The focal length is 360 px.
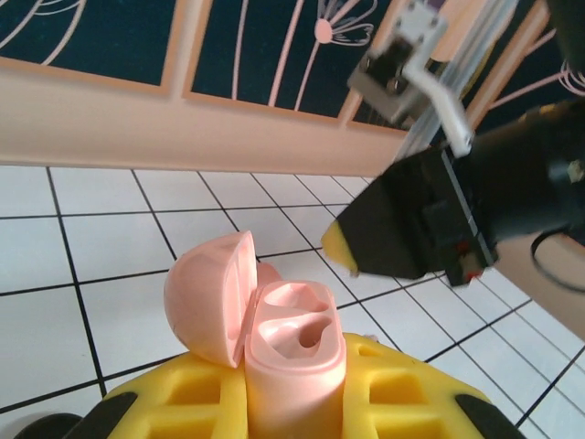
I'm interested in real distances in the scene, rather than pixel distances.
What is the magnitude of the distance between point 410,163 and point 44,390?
28.4 centimetres

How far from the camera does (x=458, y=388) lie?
0.064 metres

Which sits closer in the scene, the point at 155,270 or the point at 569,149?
the point at 569,149

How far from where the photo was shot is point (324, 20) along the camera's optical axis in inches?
22.09

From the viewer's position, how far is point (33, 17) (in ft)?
1.237

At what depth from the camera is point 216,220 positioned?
1.588ft

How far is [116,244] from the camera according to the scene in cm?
38.4

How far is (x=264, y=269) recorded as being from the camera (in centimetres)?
41.4

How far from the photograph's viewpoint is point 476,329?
1.671 feet

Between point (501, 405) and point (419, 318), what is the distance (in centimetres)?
12.8

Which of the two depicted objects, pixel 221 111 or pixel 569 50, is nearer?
pixel 569 50

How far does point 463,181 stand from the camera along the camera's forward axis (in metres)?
0.178

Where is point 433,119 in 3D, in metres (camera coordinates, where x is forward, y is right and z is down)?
(0.843, 0.335, -0.239)

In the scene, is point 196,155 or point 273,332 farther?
point 196,155

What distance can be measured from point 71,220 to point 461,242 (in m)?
0.384

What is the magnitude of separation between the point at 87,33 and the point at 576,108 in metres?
0.468

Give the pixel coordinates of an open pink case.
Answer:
[293,352]

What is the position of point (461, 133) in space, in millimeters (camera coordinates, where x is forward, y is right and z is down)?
(173, 82, -43)
